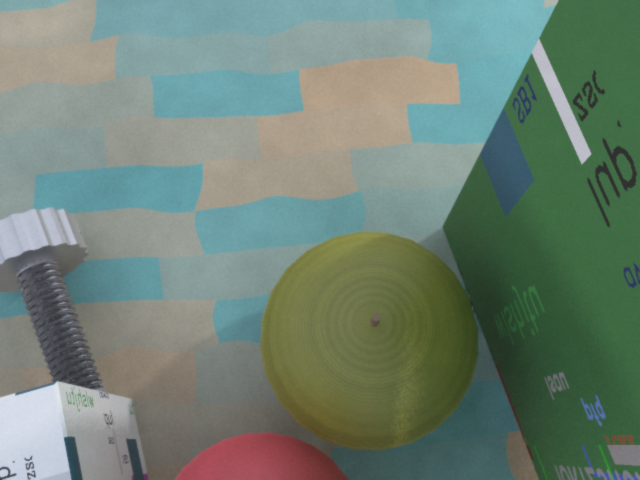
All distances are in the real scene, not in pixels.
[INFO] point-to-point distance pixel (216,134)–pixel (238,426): 11.7 centimetres
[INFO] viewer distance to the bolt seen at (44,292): 25.6 centimetres
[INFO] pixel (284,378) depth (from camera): 22.1 centimetres
